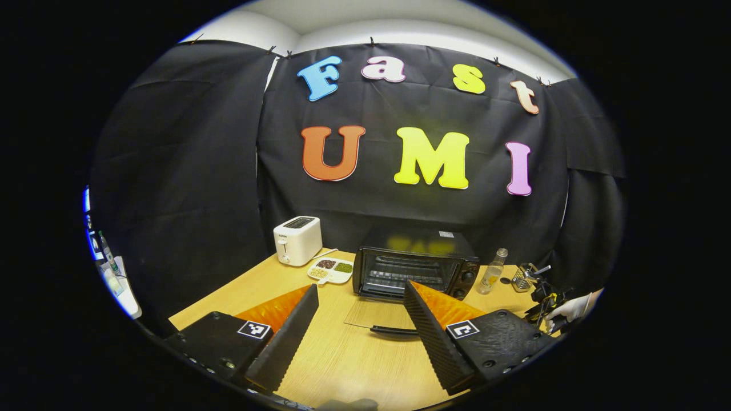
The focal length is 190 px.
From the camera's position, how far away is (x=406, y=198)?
70.4 cm

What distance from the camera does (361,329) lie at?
0.345 meters

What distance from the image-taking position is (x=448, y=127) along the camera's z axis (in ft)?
2.038

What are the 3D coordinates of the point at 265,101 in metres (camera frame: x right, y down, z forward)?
(-0.464, -0.603, 0.660)

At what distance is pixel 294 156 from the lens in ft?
2.404

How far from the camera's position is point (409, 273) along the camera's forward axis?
51.1cm

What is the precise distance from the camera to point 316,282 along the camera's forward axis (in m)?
0.510

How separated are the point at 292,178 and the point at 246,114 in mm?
417

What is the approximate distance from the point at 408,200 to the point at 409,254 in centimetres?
35.6

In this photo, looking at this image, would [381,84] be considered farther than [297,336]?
Yes

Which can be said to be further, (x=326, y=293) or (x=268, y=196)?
(x=268, y=196)

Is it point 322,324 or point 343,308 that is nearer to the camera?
point 322,324

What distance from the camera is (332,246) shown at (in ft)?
2.607

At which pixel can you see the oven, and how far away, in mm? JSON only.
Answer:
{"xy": [414, 268], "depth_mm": 542}

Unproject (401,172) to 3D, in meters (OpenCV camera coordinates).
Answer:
(0.168, -0.166, 0.697)

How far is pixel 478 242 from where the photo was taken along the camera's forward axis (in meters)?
0.671

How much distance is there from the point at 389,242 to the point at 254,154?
694 millimetres

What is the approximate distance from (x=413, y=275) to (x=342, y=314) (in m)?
0.244
